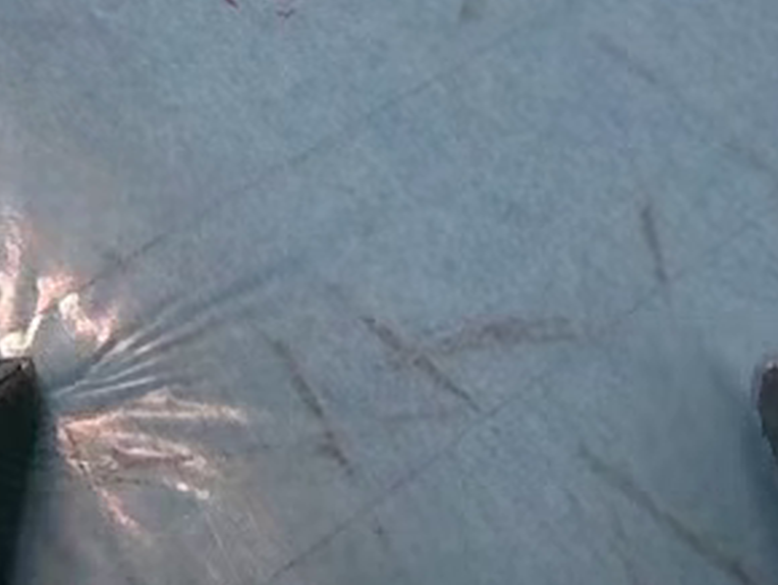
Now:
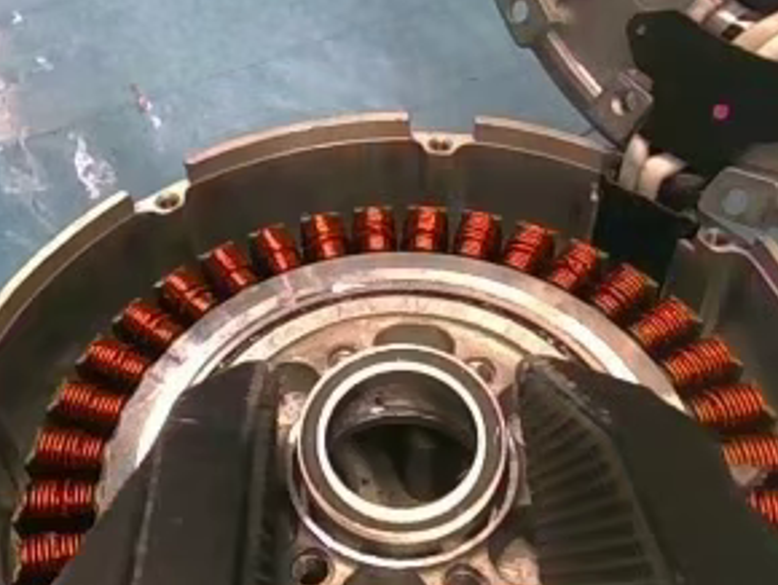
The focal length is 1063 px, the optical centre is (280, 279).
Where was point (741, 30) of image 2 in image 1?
out of view
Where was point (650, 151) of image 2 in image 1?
out of view
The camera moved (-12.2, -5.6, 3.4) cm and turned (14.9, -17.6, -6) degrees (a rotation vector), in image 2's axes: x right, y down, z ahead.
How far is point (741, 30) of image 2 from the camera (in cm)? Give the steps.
Same point in image 1: out of view, so can't triangulate
Depth by eye ≈ 11.8 cm
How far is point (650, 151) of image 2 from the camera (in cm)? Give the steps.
Same point in image 1: out of view, so can't triangulate
Depth by eye ≈ 12.4 cm
